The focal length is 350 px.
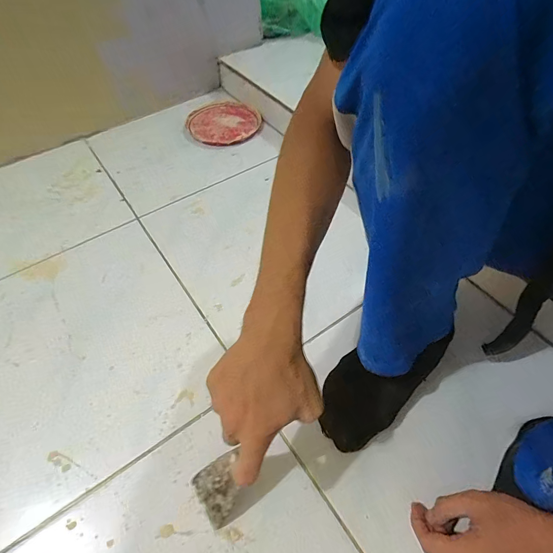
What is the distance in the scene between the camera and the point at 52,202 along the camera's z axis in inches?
29.17

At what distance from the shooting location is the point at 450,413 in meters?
0.47

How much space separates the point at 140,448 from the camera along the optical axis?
44.8 cm

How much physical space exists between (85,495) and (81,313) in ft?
0.87

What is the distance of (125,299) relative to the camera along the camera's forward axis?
59.2 cm

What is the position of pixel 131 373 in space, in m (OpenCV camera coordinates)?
(-0.209, 0.140, 0.506)

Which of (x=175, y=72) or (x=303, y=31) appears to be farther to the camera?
(x=303, y=31)

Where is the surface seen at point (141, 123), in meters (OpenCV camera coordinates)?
(-0.355, -0.400, 0.907)

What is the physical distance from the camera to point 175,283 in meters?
0.61

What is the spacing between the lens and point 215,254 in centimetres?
64.9

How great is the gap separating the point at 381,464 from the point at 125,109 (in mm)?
1054

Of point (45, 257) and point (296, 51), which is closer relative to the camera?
point (45, 257)

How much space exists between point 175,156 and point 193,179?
0.11 m

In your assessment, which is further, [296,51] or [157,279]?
[296,51]

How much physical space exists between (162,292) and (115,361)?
134mm

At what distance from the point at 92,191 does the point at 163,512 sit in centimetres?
65.0

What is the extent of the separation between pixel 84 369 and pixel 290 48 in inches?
40.12

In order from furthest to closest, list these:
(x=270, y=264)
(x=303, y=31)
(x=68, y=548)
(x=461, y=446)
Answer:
1. (x=303, y=31)
2. (x=461, y=446)
3. (x=68, y=548)
4. (x=270, y=264)

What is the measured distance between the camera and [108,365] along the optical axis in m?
0.52

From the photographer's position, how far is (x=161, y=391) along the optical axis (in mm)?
489

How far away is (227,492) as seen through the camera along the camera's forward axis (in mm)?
383

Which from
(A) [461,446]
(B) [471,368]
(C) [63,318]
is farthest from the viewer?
(C) [63,318]

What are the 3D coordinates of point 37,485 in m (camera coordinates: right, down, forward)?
(-0.292, 0.255, 0.430)
